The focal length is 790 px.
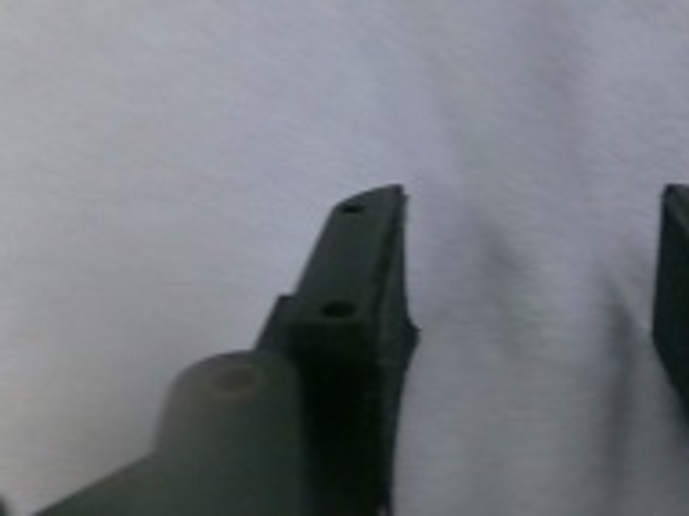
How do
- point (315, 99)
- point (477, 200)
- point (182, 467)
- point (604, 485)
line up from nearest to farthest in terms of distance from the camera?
1. point (182, 467)
2. point (604, 485)
3. point (477, 200)
4. point (315, 99)

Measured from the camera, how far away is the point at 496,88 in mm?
118

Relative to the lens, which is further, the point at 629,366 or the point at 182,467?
the point at 629,366

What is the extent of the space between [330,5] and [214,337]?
6.6 cm

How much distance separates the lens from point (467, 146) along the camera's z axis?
115 millimetres

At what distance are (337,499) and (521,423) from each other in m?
0.03

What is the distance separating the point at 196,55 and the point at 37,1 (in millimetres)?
39

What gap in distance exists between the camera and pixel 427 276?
10.6 centimetres

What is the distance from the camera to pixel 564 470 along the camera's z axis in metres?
0.09

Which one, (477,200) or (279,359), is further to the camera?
(477,200)

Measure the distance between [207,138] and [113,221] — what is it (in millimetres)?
20

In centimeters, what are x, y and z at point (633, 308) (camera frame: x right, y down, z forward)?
(3.5, 0.6, 9.3)

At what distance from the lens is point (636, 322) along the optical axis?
0.302 ft

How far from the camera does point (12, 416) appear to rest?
0.11 metres

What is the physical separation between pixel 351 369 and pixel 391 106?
6.3 cm

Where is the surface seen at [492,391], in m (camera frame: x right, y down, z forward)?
(0.018, 0.016, 0.095)

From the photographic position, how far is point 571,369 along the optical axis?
9.1 cm

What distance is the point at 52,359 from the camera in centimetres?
11.7

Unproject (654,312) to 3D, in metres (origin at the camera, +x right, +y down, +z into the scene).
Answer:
(0.037, 0.007, 0.089)

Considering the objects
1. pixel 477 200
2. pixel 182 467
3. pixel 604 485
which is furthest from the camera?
pixel 477 200

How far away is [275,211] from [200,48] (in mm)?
41

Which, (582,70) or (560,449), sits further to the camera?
(582,70)

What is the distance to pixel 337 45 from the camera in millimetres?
137
